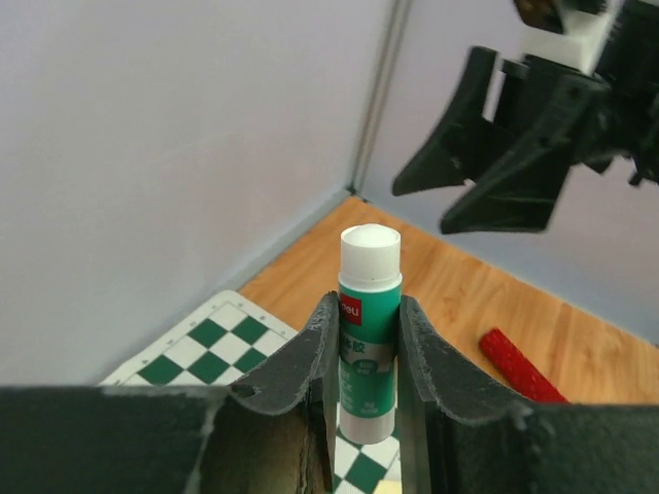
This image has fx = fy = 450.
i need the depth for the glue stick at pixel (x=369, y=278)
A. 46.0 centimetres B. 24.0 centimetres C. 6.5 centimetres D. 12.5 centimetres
D.

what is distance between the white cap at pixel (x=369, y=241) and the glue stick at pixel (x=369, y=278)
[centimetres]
1.0 centimetres

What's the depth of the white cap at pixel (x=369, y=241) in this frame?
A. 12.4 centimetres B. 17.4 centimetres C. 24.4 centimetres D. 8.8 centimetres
A.

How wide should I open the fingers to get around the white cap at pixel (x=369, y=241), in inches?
0.7 inches

